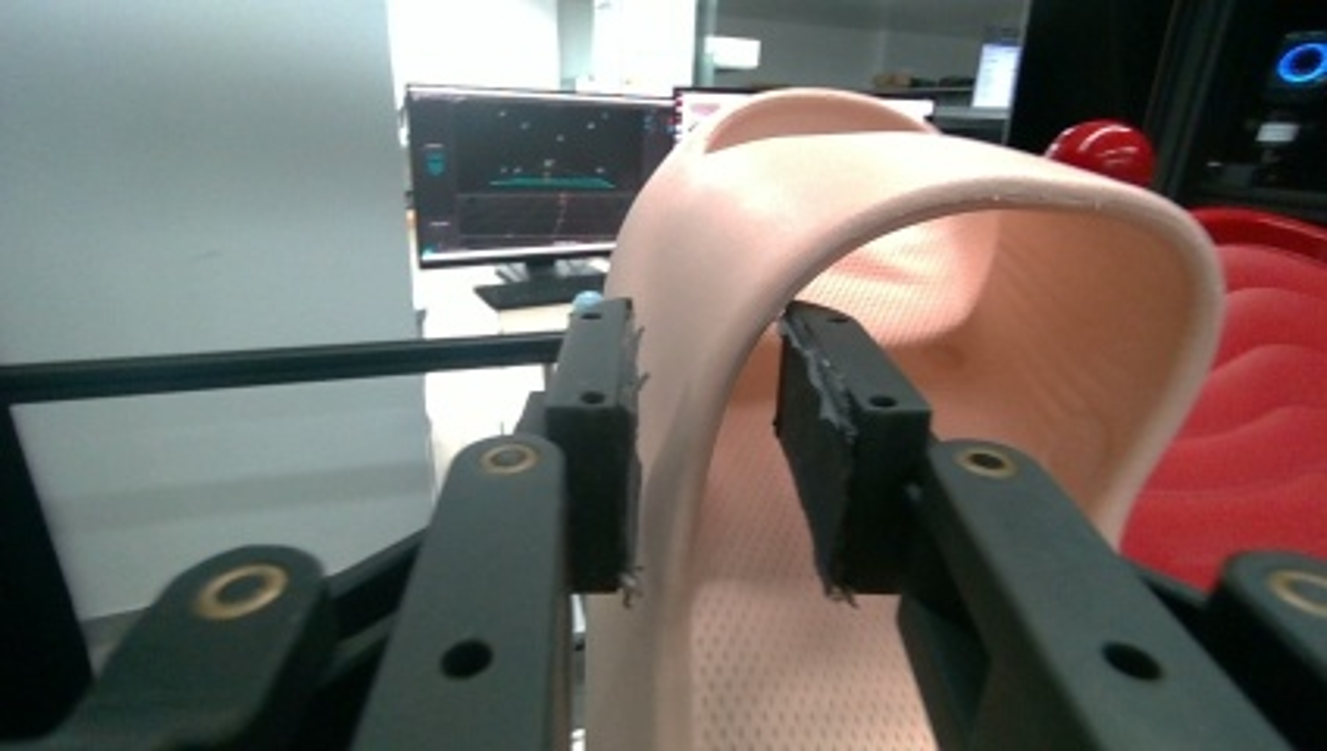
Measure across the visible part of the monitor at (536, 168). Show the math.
Actual size ≈ 36.9 cm
Edges: (534, 267), (539, 92)
Size in the image = √((539 - 534)² + (267 - 92)²) = 175 px
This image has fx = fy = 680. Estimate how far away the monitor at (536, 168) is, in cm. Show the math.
Depth = focal length × actual size / size in the image = 680 × 36.9 / 175 = 143.4 cm
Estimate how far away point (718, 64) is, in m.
4.307
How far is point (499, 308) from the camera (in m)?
1.338
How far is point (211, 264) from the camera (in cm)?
126.5
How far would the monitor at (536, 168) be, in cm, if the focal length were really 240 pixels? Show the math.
Depth = focal length × actual size / size in the image = 240 × 36.9 / 175 = 50.6 cm
